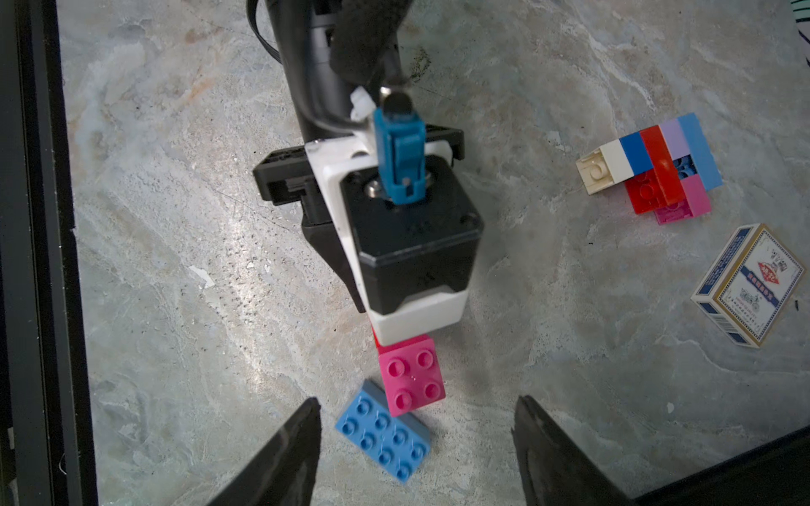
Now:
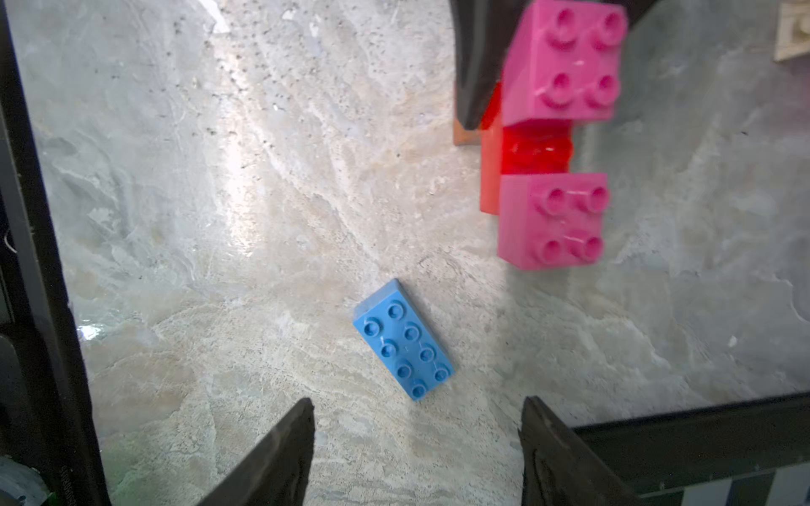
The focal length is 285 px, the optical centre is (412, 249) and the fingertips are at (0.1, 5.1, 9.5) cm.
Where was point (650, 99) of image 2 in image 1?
[508, 242]
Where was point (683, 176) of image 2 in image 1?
[557, 284]
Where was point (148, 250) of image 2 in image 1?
[159, 448]
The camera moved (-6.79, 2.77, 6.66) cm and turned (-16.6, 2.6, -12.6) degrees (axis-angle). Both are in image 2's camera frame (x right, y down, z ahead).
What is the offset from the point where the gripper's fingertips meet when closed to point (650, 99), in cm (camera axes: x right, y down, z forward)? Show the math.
In image 1: (508, 242)
Lens distortion: small
Without the rotation = (508, 242) rotated by (16.6, -2.6, 12.6) degrees = (506, 179)
Parallax in x = 506 − 650 = -144 px
Pixels from centre = 506 − 412 = 94 px
Depth = (focal length × move right − pixels from centre × move ahead) ÷ parallax = (285 × (-6.79) − 94 × 6.66) ÷ (-144) = (-1935.15 − 626.04) ÷ (-144) = -2561.19 ÷ (-144) = 17.8 cm
Right of the camera ≈ 14.9 cm
Down from the camera ≈ -8.8 cm
From the fingertips = (right, down, depth) − fingertips = (14.9, -8.8, 17.8) − (0.1, 5.1, 9.5) = (14.8, -13.9, 8.3) cm
Between the fingers? no
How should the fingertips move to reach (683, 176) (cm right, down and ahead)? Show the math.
In image 1: (557, 284)
Lens distortion: small
Without the rotation = (557, 284) rotated by (16.6, -2.6, 12.6) degrees = (538, 230)
Parallax in x = 538 − 683 = -145 px
Pixels from centre = 538 − 412 = 126 px
Depth = (focal length × move right − pixels from centre × move ahead) ÷ parallax = (285 × (-6.79) − 126 × 6.66) ÷ (-145) = (-1935.15 − 839.16) ÷ (-145) = -2774.31 ÷ (-145) = 19.1 cm
Right of the camera ≈ 18.2 cm
Down from the camera ≈ -4.6 cm
From the fingertips = (right, down, depth) − fingertips = (18.2, -4.6, 19.1) − (0.1, 5.1, 9.5) = (18.1, -9.7, 9.6) cm
Between the fingers? no
